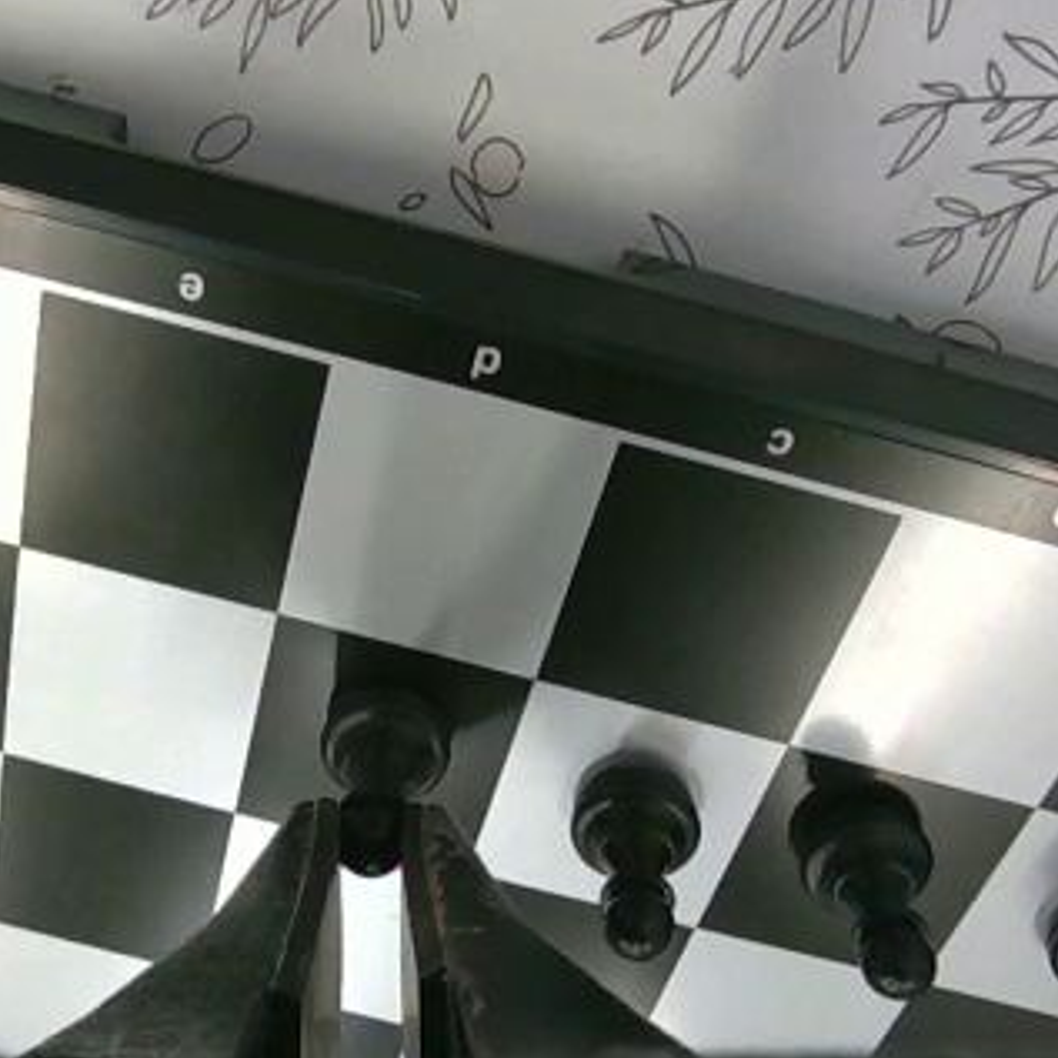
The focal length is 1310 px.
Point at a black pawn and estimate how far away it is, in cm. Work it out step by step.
Position in the image: (639, 826)
Endpoints: (575, 844), (675, 869)
Span in the image = sqrt((675 - 575)^2 + (869 - 844)^2) = 103 px
Real span: about 1.3 cm
Depth = focal length * real span / span in the image = 1310 * 1.3 / 103 = 16.5 cm
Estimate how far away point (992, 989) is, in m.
0.17
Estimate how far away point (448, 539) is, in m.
0.15
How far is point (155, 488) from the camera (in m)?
0.15
